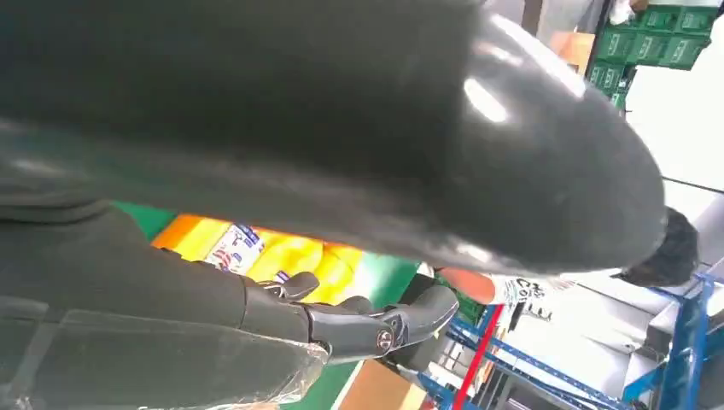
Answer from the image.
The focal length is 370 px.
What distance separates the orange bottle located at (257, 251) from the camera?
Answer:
Depth: 32.6 cm.
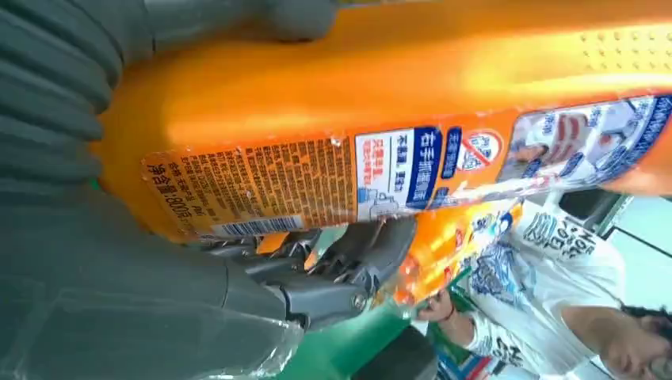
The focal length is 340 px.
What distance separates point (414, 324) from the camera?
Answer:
Depth: 82.8 cm.
